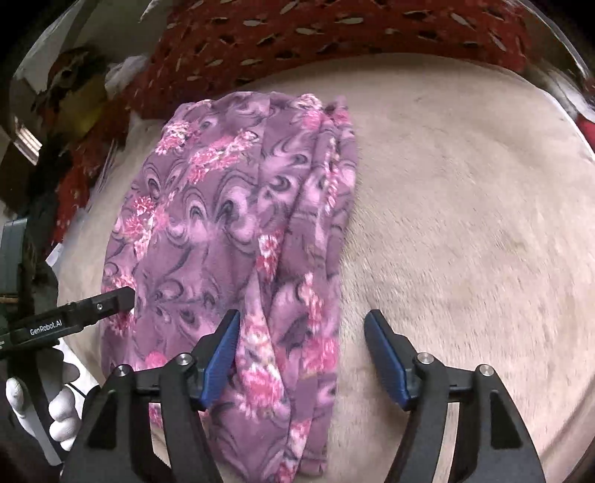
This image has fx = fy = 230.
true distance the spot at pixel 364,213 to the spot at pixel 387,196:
2.2 centimetres
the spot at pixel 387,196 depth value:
14.5 centimetres
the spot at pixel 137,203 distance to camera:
18.6 centimetres
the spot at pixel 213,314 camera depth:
12.0 centimetres
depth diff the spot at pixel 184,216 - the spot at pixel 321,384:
4.7 centimetres
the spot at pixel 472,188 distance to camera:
12.1 centimetres
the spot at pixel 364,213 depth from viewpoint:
14.6 centimetres
